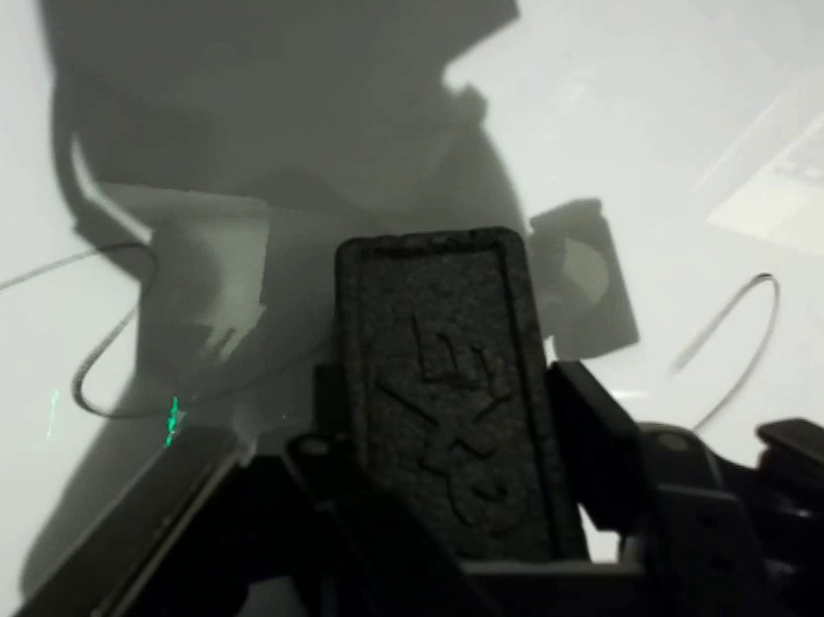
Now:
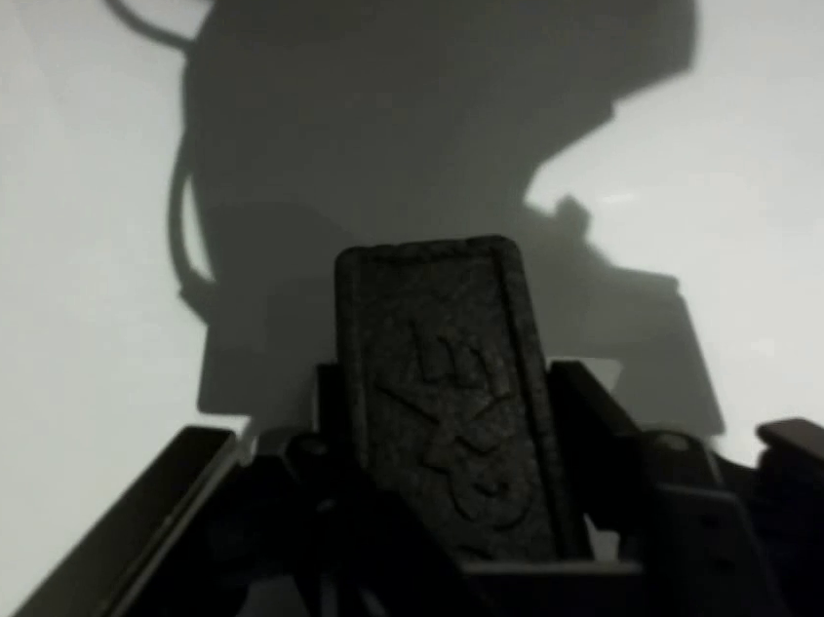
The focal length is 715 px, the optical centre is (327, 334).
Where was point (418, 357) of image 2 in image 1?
moved
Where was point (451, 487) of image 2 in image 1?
moved
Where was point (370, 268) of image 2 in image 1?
moved
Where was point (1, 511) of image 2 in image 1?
out of view
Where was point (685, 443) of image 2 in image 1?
on the gripper
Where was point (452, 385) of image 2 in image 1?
moved
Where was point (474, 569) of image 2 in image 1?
on the gripper
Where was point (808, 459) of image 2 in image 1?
on the gripper
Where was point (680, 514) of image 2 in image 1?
on the gripper
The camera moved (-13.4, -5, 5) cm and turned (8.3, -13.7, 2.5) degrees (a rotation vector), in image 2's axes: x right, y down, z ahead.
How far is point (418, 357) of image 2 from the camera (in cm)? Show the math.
In image 1: it moved, so can't triangulate
Depth by eye ≈ 16.0 cm
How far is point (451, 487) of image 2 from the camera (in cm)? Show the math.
In image 1: it moved, so can't triangulate
Depth by eye ≈ 14.4 cm
